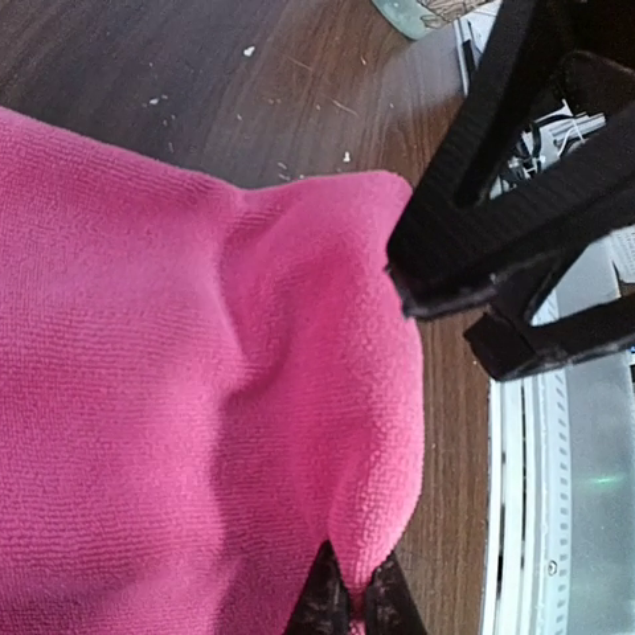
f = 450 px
What is the Euclidean distance from the gripper fingertips to the pink towel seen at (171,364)?
=> approx 0.062 metres
